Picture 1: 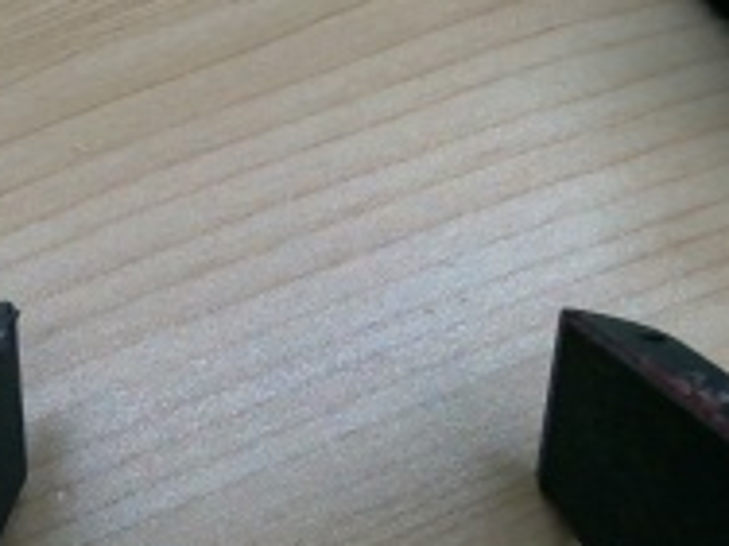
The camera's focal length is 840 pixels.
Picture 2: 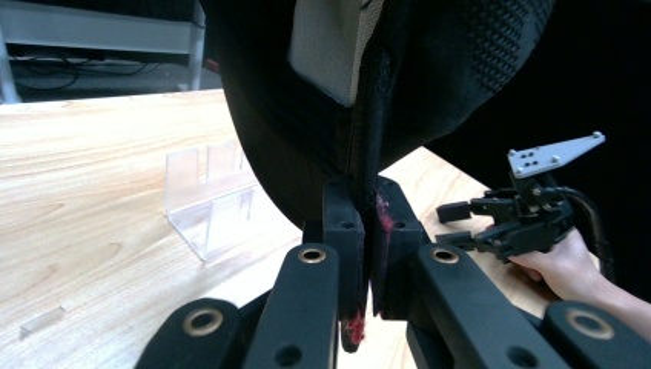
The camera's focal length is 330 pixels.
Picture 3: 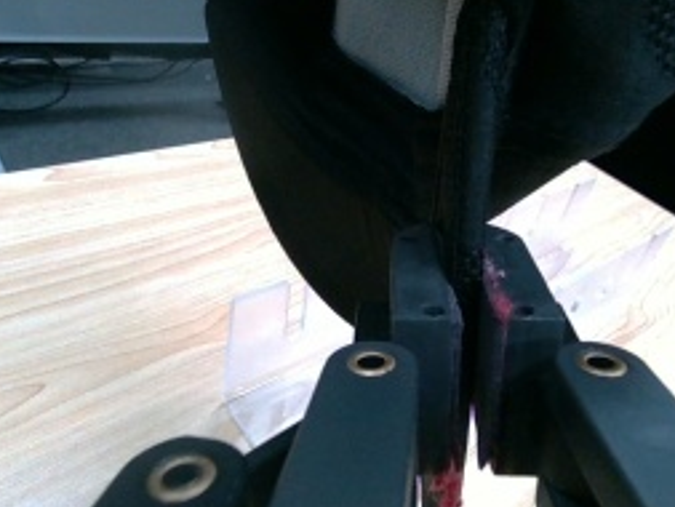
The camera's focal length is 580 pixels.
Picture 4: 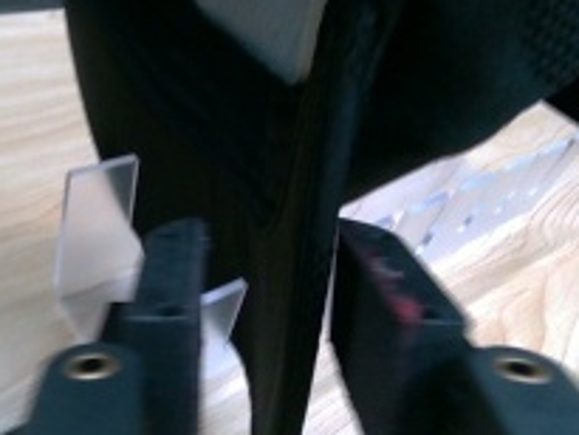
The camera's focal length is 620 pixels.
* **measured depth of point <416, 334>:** 7.7 centimetres
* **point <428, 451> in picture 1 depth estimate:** 11.2 centimetres
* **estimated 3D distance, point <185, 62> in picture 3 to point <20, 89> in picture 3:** 53.4 centimetres
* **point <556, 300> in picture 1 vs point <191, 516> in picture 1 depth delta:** 2.7 centimetres
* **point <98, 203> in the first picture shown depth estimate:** 12.3 centimetres
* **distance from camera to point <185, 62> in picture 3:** 205.3 centimetres
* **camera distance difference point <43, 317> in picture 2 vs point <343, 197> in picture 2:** 11.4 centimetres
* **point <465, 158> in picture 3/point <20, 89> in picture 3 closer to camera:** point <465, 158> in picture 3
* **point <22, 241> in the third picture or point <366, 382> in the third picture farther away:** point <22, 241> in the third picture
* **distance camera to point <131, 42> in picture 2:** 151.5 centimetres
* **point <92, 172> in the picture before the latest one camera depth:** 40.7 centimetres
